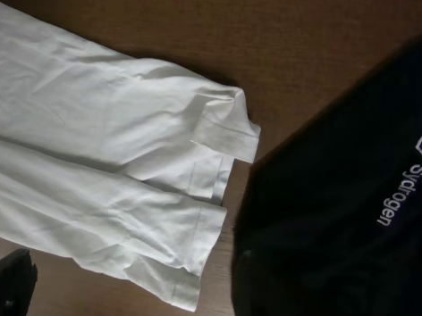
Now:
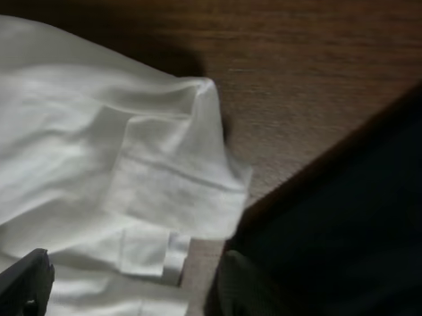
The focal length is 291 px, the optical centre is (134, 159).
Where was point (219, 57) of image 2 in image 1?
[246, 83]
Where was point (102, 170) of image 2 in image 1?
[188, 131]
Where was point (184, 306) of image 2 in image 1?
[224, 214]
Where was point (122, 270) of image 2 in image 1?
[189, 194]
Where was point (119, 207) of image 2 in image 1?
[198, 141]
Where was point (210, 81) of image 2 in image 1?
[242, 90]
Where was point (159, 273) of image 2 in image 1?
[210, 197]
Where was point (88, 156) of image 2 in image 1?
[181, 125]
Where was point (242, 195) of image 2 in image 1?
[256, 139]
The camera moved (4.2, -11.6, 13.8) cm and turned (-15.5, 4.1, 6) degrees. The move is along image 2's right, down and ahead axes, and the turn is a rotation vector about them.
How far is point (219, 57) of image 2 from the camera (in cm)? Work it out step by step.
Match in image 1: (246, 83)
Lens distortion: small
Corrected for the turn = (246, 83) rotated by (15.5, -4.1, -6) degrees = (221, -19)
Shift in y = -19 - 57 = -76 px
Pixels from centre = -19 - 159 = -178 px
Depth = (focal length * move down - pixels from centre * move ahead) / shift = (291 * (-11.6) - (-178) * 13.8) / (-76) = (-3375.6 - (-2456.4)) / (-76) = -919.2 / (-76) = 12.1 cm
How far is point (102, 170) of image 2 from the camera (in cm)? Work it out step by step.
Match in image 1: (188, 131)
Lens distortion: small
Corrected for the turn = (188, 131) rotated by (15.5, -4.1, -6) degrees = (162, 43)
Shift in y = 43 - 170 = -127 px
Pixels from centre = 43 - 159 = -116 px
Depth = (focal length * move down - pixels from centre * move ahead) / shift = (291 * (-11.6) - (-116) * 13.8) / (-127) = (-3375.6 - (-1600.8)) / (-127) = -1774.8 / (-127) = 14.0 cm
